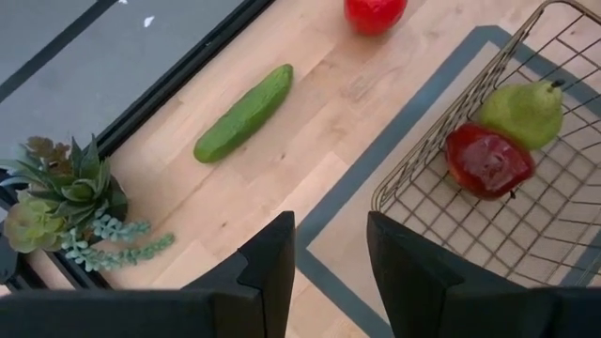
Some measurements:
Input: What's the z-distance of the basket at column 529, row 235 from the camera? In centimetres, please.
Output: 36.0 centimetres.
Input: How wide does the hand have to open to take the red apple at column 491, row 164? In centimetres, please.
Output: 8.5 centimetres.
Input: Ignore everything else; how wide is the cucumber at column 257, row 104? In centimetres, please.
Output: 4.2 centimetres.
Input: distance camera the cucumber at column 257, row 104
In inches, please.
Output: 14.6 inches.
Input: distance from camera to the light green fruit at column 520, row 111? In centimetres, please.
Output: 32.0 centimetres.
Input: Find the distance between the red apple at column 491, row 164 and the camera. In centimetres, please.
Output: 31.1 centimetres.
